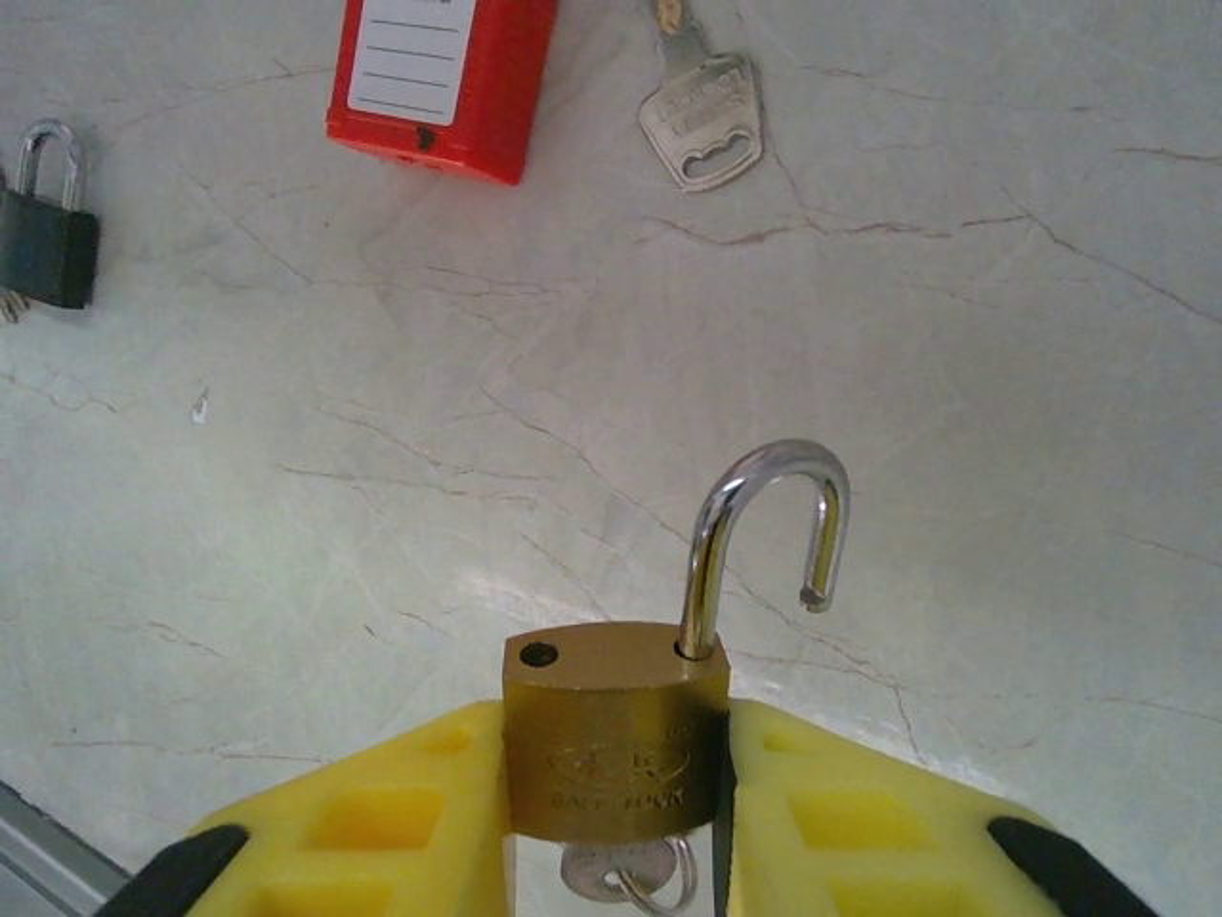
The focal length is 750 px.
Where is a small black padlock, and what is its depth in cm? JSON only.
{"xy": [46, 239], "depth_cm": 21.2}
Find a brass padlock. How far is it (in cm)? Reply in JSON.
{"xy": [615, 709], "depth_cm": 7.7}
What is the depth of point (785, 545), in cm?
14.7
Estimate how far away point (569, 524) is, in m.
0.17
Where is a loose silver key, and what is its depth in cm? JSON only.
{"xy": [699, 119], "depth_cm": 14.4}
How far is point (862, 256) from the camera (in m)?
0.14
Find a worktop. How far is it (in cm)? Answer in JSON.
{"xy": [993, 381], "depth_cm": 12.9}
